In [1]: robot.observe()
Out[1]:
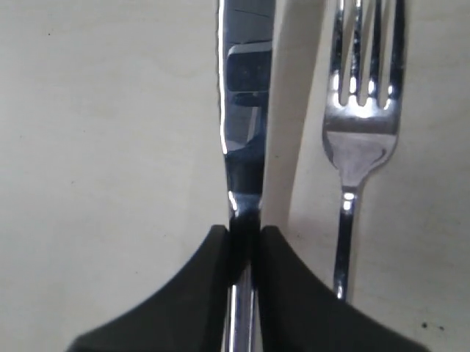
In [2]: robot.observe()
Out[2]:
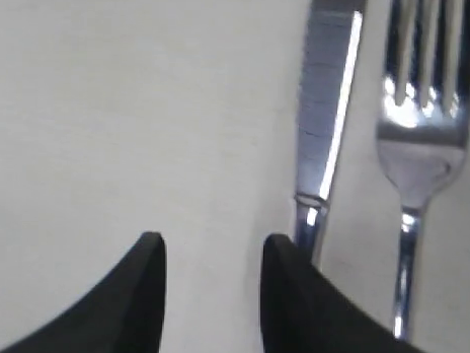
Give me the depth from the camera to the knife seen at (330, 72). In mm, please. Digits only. 169
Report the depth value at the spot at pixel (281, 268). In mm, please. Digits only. 99
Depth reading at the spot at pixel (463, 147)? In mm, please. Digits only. 155
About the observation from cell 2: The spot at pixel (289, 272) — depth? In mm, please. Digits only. 98
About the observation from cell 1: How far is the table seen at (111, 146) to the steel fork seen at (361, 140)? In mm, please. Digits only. 115
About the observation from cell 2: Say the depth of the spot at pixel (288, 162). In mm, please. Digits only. 176
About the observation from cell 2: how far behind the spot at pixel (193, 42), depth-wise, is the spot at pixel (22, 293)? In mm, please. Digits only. 34
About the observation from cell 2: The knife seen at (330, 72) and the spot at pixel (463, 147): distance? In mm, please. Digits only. 46
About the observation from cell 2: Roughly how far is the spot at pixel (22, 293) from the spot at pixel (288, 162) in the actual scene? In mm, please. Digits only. 136
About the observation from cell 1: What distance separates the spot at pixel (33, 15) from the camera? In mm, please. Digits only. 203
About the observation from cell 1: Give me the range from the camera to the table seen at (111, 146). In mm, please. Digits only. 176
